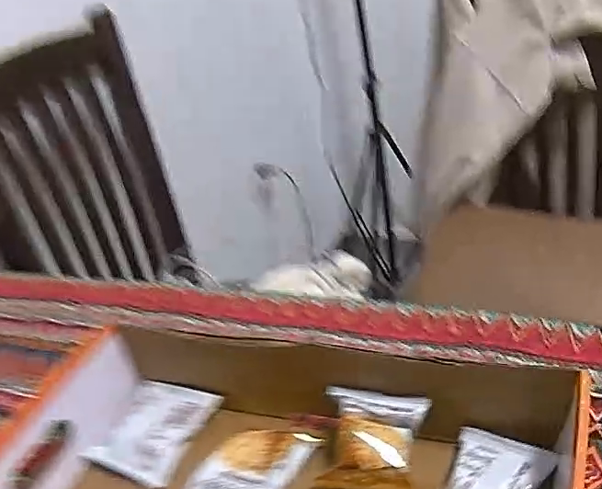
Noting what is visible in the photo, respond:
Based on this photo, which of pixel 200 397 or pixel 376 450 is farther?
pixel 200 397

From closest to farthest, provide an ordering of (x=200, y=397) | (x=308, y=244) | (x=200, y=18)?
(x=200, y=397)
(x=200, y=18)
(x=308, y=244)

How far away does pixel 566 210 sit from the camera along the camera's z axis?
1111 mm

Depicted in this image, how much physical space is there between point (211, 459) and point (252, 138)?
1167 mm

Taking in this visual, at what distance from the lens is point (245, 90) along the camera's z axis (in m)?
1.47

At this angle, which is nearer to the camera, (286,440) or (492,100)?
(286,440)

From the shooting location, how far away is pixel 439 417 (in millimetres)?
397

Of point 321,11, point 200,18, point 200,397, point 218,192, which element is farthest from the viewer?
point 321,11

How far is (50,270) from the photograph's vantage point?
967 mm

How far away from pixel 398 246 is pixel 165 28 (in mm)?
961

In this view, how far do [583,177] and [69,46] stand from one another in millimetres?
850

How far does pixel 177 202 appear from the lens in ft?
4.32

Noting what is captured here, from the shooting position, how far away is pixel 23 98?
92.1 cm

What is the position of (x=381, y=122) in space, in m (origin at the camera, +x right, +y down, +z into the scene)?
(0.208, -0.317, 1.740)

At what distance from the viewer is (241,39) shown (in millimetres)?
1427

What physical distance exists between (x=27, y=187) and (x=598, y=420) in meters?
0.81

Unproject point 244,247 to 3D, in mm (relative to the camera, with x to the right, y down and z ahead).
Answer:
(-126, 7, 1549)

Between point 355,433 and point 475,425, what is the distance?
74 mm

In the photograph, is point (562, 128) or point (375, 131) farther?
point (375, 131)

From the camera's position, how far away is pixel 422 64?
164.7 cm

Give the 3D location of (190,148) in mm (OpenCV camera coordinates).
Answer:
(-214, -192, 1328)

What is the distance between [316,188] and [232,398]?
1.34 m

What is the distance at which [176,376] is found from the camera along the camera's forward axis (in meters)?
0.47
